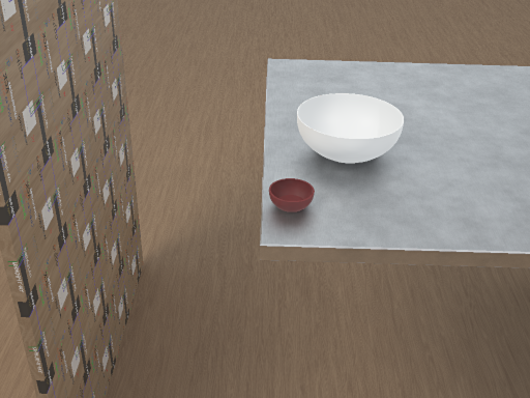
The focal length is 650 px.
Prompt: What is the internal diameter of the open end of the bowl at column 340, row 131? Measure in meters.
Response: 0.186

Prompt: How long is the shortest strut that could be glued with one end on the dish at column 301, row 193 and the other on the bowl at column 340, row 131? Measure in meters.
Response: 0.088

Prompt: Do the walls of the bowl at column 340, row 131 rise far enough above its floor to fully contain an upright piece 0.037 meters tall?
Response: Yes

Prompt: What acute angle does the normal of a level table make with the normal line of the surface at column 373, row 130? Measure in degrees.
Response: 44

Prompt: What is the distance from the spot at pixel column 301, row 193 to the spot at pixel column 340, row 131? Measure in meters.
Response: 0.238

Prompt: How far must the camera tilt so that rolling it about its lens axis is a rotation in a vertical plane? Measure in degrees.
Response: 33

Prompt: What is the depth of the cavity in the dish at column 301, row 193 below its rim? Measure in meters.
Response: 0.024

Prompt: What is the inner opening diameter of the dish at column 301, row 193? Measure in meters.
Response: 0.066

